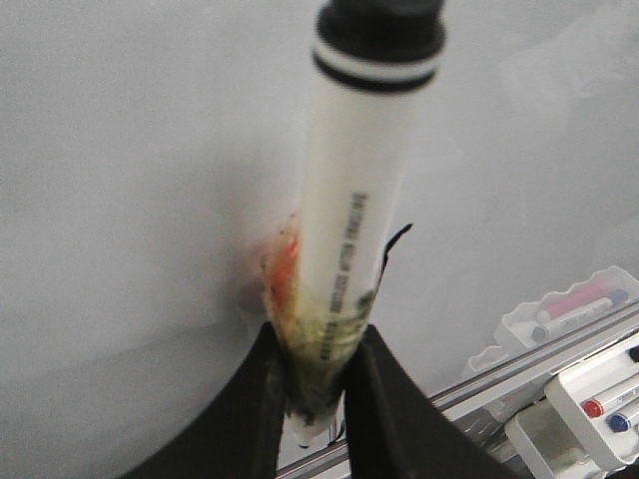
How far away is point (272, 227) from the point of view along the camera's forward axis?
10.9 centimetres

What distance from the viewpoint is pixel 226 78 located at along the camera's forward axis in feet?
0.260

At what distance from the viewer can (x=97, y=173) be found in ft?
0.261

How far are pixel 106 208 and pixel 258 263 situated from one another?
40 millimetres

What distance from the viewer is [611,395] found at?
47.7 cm

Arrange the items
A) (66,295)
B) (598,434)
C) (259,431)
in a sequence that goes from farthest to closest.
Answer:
(598,434) → (66,295) → (259,431)

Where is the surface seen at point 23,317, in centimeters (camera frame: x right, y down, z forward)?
(-5.5, 1.8, 9.2)

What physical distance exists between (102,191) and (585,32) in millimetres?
111

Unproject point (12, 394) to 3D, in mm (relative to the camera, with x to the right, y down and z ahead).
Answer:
(-65, 37, 105)

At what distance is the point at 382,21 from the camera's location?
0.225 ft

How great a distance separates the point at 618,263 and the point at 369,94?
254 millimetres

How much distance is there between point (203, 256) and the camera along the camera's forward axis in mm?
105

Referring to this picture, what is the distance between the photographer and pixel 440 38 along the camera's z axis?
78mm

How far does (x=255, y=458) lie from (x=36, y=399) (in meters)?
0.071

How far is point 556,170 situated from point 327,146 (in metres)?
0.105

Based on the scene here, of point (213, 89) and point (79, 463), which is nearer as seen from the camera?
point (213, 89)

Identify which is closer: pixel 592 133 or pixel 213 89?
pixel 213 89

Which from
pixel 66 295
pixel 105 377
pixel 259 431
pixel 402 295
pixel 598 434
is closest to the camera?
pixel 259 431

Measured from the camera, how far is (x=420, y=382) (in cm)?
24.4

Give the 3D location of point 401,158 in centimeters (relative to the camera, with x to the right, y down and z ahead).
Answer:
(1.4, -1.1, 8.5)

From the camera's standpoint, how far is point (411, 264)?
0.153 m

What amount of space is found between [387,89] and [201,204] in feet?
0.140

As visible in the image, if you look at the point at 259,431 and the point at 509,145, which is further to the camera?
the point at 509,145
